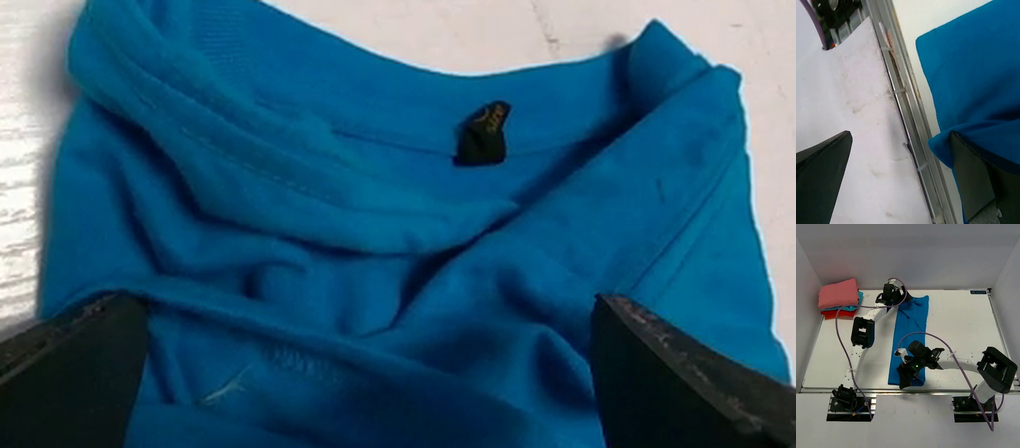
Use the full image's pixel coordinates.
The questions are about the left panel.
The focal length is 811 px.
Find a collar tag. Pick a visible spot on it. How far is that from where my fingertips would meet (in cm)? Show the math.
Where the fingertips would meet: pixel (360, 310), depth ≈ 14.9 cm
Collar tag: pixel (482, 132), depth ≈ 18.8 cm
Forward = object depth − fingertip depth = 18.8 − 14.9 = 3.9 cm
Right of the fingertips ≈ 2.7 cm
Down from the fingertips ≈ -3.7 cm
Total distance = √(forward² + right² + down²) = √(3.9² + 2.7² + (-3.7)²) = 6.0 cm
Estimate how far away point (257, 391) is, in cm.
14.7
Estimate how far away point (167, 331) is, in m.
0.145
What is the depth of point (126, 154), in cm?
14.6
